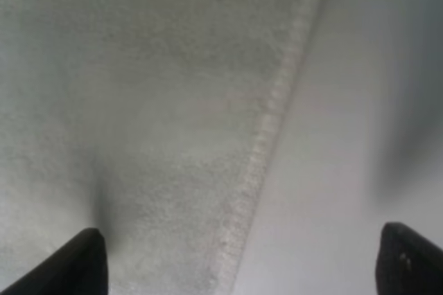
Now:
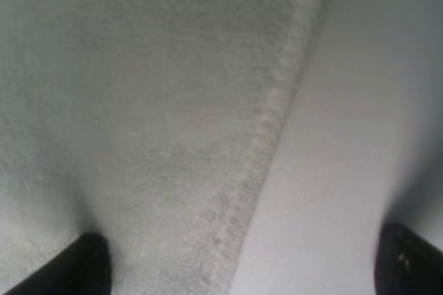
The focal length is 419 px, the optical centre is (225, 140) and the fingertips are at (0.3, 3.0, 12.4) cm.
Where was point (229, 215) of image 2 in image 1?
[233, 221]
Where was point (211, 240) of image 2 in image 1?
[217, 244]
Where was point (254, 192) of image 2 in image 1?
[254, 200]
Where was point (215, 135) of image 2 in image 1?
[219, 152]
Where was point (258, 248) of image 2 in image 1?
[260, 248]
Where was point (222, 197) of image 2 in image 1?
[224, 206]
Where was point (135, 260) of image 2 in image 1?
[149, 269]
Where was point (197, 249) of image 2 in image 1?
[204, 253]
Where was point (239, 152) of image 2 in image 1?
[239, 167]
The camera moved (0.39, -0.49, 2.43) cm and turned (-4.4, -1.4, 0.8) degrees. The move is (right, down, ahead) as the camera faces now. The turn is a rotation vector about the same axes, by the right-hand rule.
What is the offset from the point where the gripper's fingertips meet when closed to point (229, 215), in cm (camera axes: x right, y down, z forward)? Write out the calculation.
In image 1: (233, 221)
Lens distortion: small
Corrected for the turn = (233, 221) rotated by (4.4, 1.4, -0.8) degrees = (244, 188)
Parallax in y = 188 − 215 = -27 px
Pixels from centre = 188 − 140 = 48 px
Depth = (focal length × move down − pixels from centre × move ahead) ÷ parallax = (419 × (-0.49) − 48 × 2.43) ÷ (-27) = (-205.31 − 116.64) ÷ (-27) = -321.95 ÷ (-27) = 11.9 cm
Right of the camera = (x − centre x) × depth ÷ focal length = (229 − 225) × 11.9 ÷ 419 = 0.1 cm
Down from the camera = (y − centre y) × depth ÷ focal length = (215 − 140) × 11.9 ÷ 419 = 2.1 cm
From the fingertips = (right, down, depth) − fingertips = (0.1, 2.1, 11.9) − (0.3, 3.0, 12.4) = (-0.2, -0.9, -0.5) cm
Would the fingertips close on that exact spot? yes
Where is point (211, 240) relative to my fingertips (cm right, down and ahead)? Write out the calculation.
In image 1: (217, 244)
Lens distortion: small
Corrected for the turn = (217, 244) rotated by (4.4, 1.4, -0.8) degrees = (228, 210)
Parallax in y = 210 − 240 = -30 px
Pixels from centre = 210 − 140 = 70 px
Depth = (focal length × move down − pixels from centre × move ahead) ÷ parallax = (419 × (-0.49) − 70 × 2.43) ÷ (-30) = (-205.31 − 170.1) ÷ (-30) = -375.41 ÷ (-30) = 12.5 cm
Right of the camera = (x − centre x) × depth ÷ focal length = (211 − 225) × 12.5 ÷ 419 = -0.4 cm
Down from the camera = (y − centre y) × depth ÷ focal length = (240 − 140) × 12.5 ÷ 419 = 3.0 cm
From the fingertips = (right, down, depth) − fingertips = (-0.4, 3.0, 12.5) − (0.3, 3.0, 12.4) = (-0.7, 0.0, 0.1) cm
Would the fingertips close on that exact spot? yes
